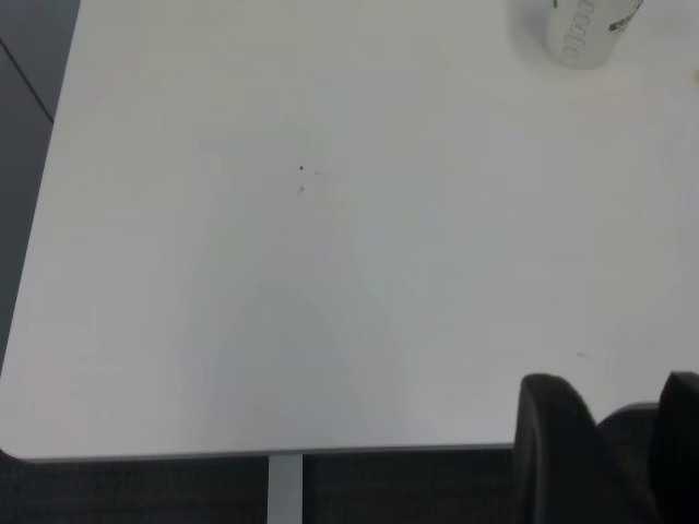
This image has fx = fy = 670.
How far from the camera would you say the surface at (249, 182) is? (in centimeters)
56.3 centimeters
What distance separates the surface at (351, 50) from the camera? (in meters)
0.621 meters
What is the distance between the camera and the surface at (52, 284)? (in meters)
0.527 meters
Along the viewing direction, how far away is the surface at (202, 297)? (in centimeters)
52.0 centimeters
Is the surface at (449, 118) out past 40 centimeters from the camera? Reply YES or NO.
YES
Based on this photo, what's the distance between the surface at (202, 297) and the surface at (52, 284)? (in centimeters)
11.8 centimeters
